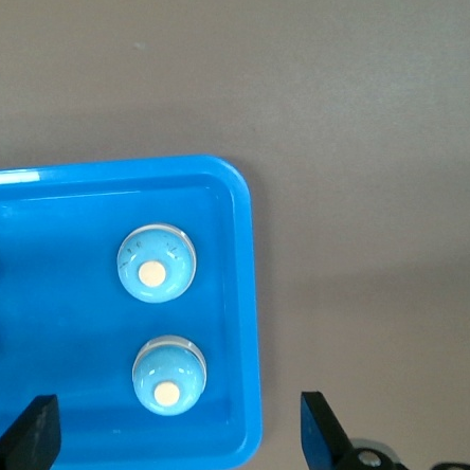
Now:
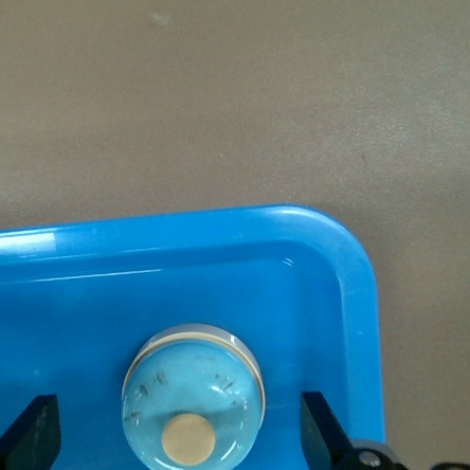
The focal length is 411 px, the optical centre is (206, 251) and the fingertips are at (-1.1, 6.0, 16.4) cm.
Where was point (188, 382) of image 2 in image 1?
[153, 246]
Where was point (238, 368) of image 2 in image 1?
[179, 242]
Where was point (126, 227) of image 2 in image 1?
[119, 165]
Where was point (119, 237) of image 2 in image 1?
[115, 170]
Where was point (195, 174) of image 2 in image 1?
[159, 137]
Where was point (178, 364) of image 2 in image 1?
[147, 238]
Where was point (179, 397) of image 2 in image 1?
[148, 253]
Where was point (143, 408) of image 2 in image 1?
[129, 259]
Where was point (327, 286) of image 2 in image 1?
[226, 200]
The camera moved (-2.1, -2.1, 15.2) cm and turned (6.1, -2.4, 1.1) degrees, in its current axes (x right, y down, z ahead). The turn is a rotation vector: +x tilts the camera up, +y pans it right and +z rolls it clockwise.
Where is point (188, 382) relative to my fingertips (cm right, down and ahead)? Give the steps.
In image 1: (153, 246)
Lens distortion: small
With the camera's turn undone = (153, 246) rotated by (-6.1, 2.4, -1.1) degrees = (171, 291)
Disparity in y = 291 - 382 = -91 px
Pixels from centre = 291 - 251 = 40 px
Depth = (focal length · move down - pixels from centre · move ahead) / disparity = (411 · (-2.1) - 40 · 15.2) / (-91) = (-863.1 - 608) / (-91) = -1471.1 / (-91) = 16.2 cm
Right of the camera = (x - centre x) · depth / focal length = (188 - 206) · 16.2 / 411 = -0.7 cm
Down from the camera = (y - centre y) · depth / focal length = (382 - 251) · 16.2 / 411 = 5.2 cm
Offset = (right, down, depth) - fingertips = (-0.7, 5.2, 16.2) - (-1.1, 6.0, 16.4) = (0.4, -0.8, -0.2) cm
Is that point where the fingertips would close? yes
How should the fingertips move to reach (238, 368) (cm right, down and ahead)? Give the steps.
In image 1: (179, 242)
Lens distortion: small
With the camera's turn undone = (179, 242) rotated by (-6.1, 2.4, -1.1) degrees = (196, 286)
Disparity in y = 286 - 368 = -82 px
Pixels from centre = 286 - 251 = 35 px
Depth = (focal length · move down - pixels from centre · move ahead) / disparity = (411 · (-2.1) - 35 · 15.2) / (-82) = (-863.1 - 532) / (-82) = -1395.1 / (-82) = 17.0 cm
Right of the camera = (x - centre x) · depth / focal length = (238 - 206) · 17.0 / 411 = 1.3 cm
Down from the camera = (y - centre y) · depth / focal length = (368 - 251) · 17.0 / 411 = 4.8 cm
Offset = (right, down, depth) - fingertips = (1.3, 4.8, 17.0) - (-1.1, 6.0, 16.4) = (2.4, -1.2, 0.6) cm
Is that point where the fingertips would close? maybe
